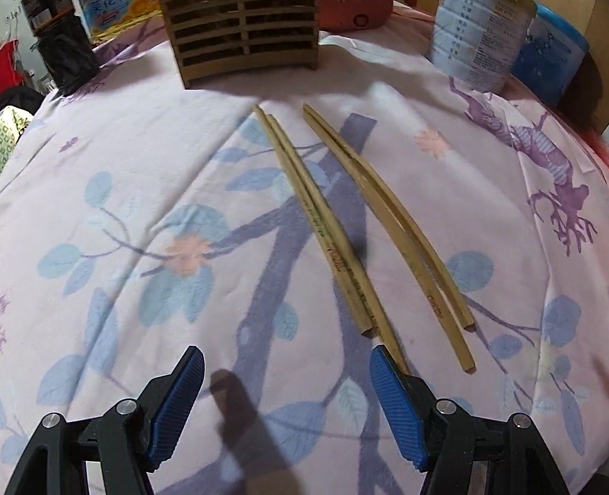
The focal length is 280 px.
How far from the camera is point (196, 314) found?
134 mm

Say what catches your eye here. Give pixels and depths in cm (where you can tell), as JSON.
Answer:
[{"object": "slatted wooden utensil holder", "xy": [243, 23]}, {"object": "soft pink floral tablecloth", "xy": [101, 239], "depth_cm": 15.3}, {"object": "dark glossy sauce bottle", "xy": [55, 32]}]

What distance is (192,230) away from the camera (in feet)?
0.518

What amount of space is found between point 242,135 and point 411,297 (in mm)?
163

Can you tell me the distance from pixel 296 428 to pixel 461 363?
0.300 feet

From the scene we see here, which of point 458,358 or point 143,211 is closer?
point 458,358

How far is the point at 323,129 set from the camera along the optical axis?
20.5 centimetres

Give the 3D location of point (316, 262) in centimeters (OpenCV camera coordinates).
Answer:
(0.6, 0.8, 15.1)

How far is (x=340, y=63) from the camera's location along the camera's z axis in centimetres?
27.2

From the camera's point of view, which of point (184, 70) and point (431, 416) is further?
point (184, 70)

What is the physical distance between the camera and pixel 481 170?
200 mm

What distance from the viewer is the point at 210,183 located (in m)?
0.177

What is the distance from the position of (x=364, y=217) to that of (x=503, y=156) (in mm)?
182

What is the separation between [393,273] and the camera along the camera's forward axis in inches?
5.91

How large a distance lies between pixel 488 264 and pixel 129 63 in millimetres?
492

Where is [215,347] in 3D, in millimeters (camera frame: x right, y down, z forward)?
(-43, 48, 126)

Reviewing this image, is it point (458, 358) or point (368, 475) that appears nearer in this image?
point (368, 475)

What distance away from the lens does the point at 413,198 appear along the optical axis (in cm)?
17.8
